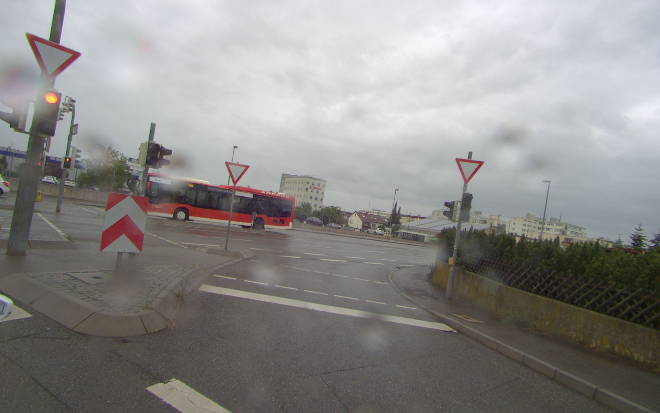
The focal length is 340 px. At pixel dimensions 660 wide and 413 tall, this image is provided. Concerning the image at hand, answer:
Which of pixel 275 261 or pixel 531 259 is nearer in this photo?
pixel 531 259

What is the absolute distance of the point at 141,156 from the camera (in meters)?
8.69

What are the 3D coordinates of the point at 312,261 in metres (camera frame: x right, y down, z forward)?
(-0.78, 1.84, 14.09)

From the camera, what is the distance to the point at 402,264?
2036 centimetres

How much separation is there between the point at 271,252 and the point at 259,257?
91.3 inches

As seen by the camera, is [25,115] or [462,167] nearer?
[25,115]

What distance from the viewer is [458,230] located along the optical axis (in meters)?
12.6

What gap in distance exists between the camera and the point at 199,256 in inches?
399

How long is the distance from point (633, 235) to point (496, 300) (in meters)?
35.0

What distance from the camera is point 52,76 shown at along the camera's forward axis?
6.43 m

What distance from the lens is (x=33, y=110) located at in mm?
6277

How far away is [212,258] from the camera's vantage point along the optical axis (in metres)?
9.85

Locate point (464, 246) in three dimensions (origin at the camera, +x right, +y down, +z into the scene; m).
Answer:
(4.22, 0.93, 10.72)

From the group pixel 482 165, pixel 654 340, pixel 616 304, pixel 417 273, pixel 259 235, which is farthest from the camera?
pixel 259 235

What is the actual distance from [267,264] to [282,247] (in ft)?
22.6

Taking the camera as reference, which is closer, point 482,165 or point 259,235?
point 482,165

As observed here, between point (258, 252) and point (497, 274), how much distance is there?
8733mm

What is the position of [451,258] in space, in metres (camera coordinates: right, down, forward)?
(4.22, 1.43, 11.89)

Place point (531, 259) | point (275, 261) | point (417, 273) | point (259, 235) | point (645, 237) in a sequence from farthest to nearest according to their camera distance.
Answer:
1. point (645, 237)
2. point (259, 235)
3. point (417, 273)
4. point (275, 261)
5. point (531, 259)

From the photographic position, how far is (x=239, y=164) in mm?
11620

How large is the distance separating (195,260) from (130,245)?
4.83 metres

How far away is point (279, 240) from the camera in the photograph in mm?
21888

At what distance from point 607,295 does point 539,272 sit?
134cm
